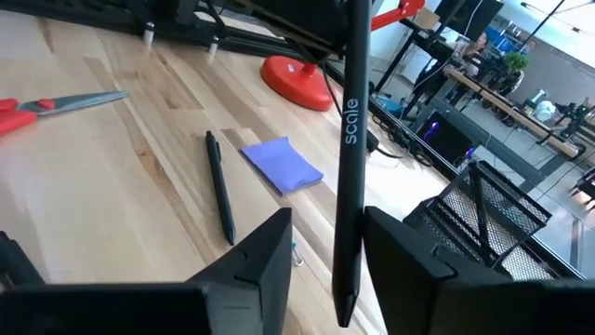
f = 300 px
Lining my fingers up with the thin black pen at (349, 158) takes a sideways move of 0.5 cm right.
